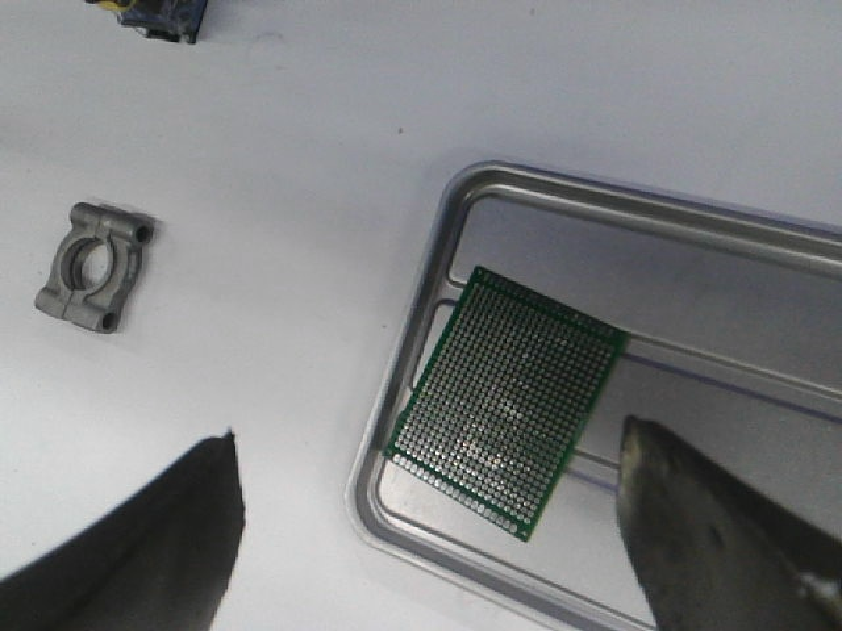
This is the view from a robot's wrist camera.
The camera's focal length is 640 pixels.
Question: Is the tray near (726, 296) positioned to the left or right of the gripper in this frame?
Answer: Pretty sure it's right.

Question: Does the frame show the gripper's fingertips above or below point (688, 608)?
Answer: The gripper's fingertips appear above point (688, 608) in the frame.

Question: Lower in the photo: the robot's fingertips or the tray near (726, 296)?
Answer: In the photo, the robot's fingertips appear lower than the tray near (726, 296).

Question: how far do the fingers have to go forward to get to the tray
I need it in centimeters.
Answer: Approx. 9.3cm.

